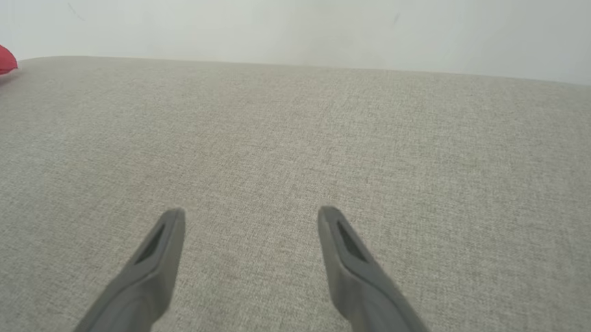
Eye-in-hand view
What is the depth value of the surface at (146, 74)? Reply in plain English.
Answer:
The camera is separated from the surface at (146, 74) by 345 mm.
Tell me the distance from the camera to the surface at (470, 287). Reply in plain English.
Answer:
As far as I can tell, the surface at (470, 287) is 141 mm from the camera.
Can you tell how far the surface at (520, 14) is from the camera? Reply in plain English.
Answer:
The distance from the camera to the surface at (520, 14) comes out to 420 mm.
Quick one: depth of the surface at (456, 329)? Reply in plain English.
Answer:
Seen from the camera, the surface at (456, 329) lies at a depth of 129 mm.
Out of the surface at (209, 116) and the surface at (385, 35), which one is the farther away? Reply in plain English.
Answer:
In terms of distance to the camera, between the surface at (209, 116) and the surface at (385, 35) the larger belongs to the surface at (385, 35).
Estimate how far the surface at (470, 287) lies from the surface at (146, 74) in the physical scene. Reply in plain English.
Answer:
Going straight from the surface at (146, 74) to the surface at (470, 287) covers 340 mm.
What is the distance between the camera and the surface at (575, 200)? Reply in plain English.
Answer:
Along the camera's viewing axis, the surface at (575, 200) is 176 mm out.
